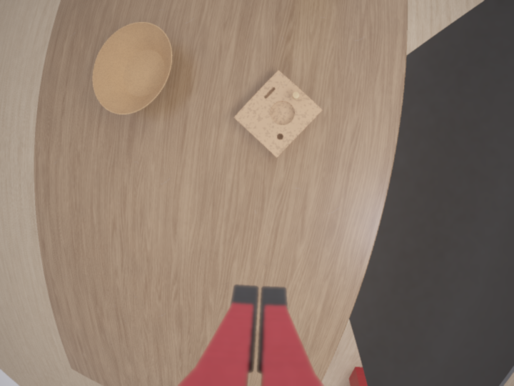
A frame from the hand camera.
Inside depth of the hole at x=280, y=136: 11 mm
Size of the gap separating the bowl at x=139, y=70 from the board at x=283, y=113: 120 mm
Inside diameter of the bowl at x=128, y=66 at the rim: 159 mm
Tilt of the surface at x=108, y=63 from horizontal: 53 deg
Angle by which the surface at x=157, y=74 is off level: 0 deg
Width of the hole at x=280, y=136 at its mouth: 10 mm
